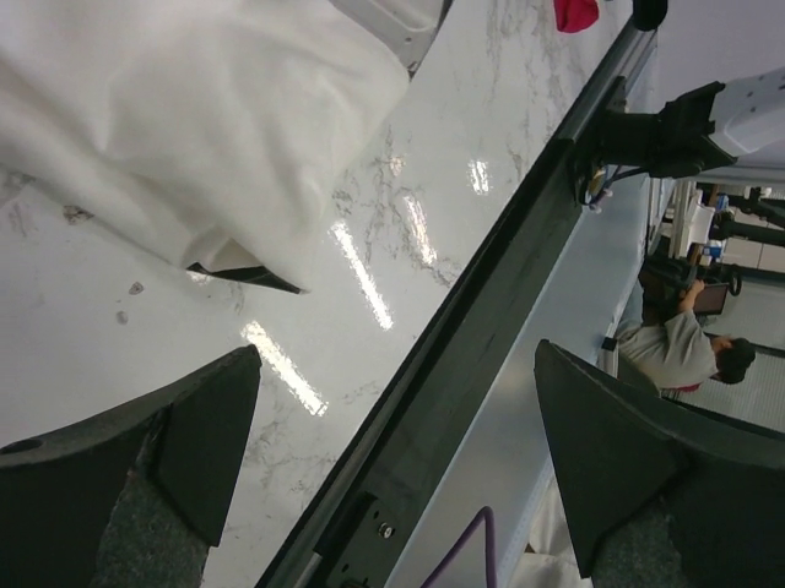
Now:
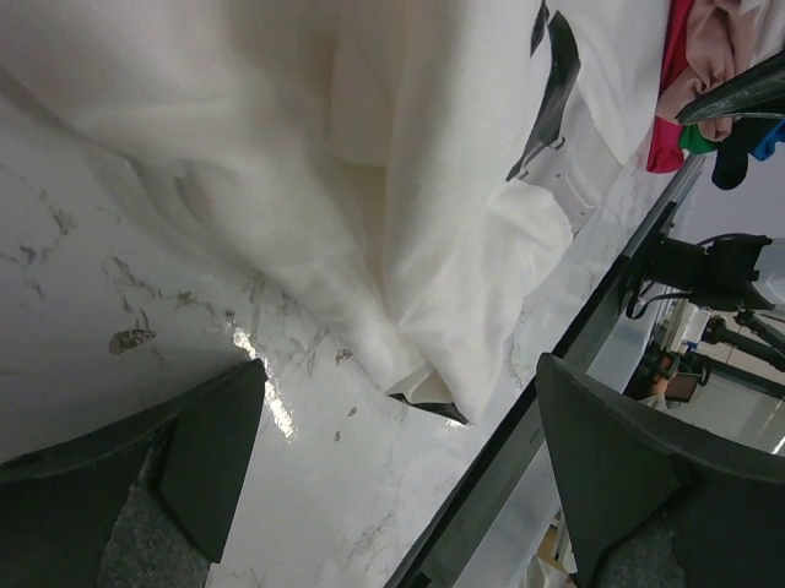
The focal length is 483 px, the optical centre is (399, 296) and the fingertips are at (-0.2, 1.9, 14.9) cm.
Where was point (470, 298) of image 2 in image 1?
[222, 125]
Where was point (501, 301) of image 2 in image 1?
[283, 133]
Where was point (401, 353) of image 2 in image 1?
[158, 207]
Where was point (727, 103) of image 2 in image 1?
out of view
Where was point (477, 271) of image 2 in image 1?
[228, 93]
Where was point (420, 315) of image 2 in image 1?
[132, 143]
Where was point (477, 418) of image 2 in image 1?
[306, 280]
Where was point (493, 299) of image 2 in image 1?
[270, 130]
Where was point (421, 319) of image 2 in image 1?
[138, 148]
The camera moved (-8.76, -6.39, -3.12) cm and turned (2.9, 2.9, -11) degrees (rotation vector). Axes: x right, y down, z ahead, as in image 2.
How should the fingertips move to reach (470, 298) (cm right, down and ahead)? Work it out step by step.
Match in image 1: (222, 125)
Lens distortion: small
With the camera's turn undone = (222, 125) rotated by (-2.9, -2.9, 11) degrees = (231, 116)
Parallax in x = 231 − 470 = -239 px
Pixels from centre = 231 − 399 = -168 px
Depth = (focal length × move right − pixels from centre × move ahead) ÷ parallax = (483 × (-8.76) − (-168) × (-3.12)) ÷ (-239) = (-4231.08 − 524.16) ÷ (-239) = -4755.24 ÷ (-239) = 19.9 cm
Right of the camera = (x − centre x) × depth ÷ focal length = (470 − 399) × 19.9 ÷ 483 = 2.9 cm
Down from the camera = (y − centre y) × depth ÷ focal length = (298 − 296) × 19.9 ÷ 483 = 0.1 cm
Offset = (right, down, depth) − fingertips = (2.9, 0.1, 19.9) − (-0.2, 1.9, 14.9) = (3.1, -1.8, 5.0) cm
Between the fingers? no
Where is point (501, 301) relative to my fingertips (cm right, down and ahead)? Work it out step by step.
Match in image 1: (283, 133)
Lens distortion: small
With the camera's turn undone = (283, 133) rotated by (-2.9, -2.9, 11) degrees = (290, 137)
Parallax in x = 290 − 501 = -211 px
Pixels from centre = 290 − 399 = -109 px
Depth = (focal length × move right − pixels from centre × move ahead) ÷ parallax = (483 × (-8.76) − (-109) × (-3.12)) ÷ (-211) = (-4231.08 − 340.08) ÷ (-211) = -4571.16 ÷ (-211) = 21.7 cm
Right of the camera = (x − centre x) × depth ÷ focal length = (501 − 399) × 21.7 ÷ 483 = 4.6 cm
Down from the camera = (y − centre y) × depth ÷ focal length = (301 − 296) × 21.7 ÷ 483 = 0.2 cm
Offset = (right, down, depth) − fingertips = (4.6, 0.2, 21.7) − (-0.2, 1.9, 14.9) = (4.8, -1.7, 6.8) cm
Between the fingers? no
